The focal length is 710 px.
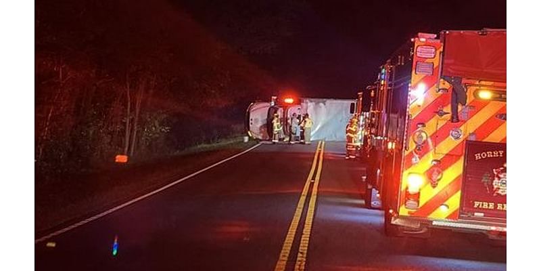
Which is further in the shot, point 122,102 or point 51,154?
point 122,102

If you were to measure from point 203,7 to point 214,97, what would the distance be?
26.3ft

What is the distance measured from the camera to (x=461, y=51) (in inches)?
351

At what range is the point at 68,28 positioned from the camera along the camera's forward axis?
748 inches

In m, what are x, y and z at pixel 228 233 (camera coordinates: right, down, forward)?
(-0.62, 1.44, 10.43)

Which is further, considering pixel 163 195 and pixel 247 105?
pixel 247 105

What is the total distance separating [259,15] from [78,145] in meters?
19.2

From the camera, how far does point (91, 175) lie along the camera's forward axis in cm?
2061

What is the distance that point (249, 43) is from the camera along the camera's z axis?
40.6m

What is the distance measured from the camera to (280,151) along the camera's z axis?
106 feet

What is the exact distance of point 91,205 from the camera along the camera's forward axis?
521 inches

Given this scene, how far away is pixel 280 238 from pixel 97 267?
9.65ft

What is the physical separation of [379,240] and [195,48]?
2225 cm

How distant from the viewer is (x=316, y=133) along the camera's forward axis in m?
46.4

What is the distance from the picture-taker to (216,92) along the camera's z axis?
3906cm

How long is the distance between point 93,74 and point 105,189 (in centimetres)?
837

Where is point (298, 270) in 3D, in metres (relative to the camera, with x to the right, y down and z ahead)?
(0.32, 1.54, 8.09)

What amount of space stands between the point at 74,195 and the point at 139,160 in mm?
12903

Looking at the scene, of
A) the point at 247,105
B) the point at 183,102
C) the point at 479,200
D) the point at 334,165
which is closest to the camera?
the point at 479,200

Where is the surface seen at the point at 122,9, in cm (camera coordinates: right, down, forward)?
(-479, -407, 2294)

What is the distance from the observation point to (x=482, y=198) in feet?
29.5

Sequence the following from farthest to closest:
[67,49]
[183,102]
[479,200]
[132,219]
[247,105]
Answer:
[247,105]
[183,102]
[67,49]
[132,219]
[479,200]

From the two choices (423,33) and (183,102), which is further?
(183,102)
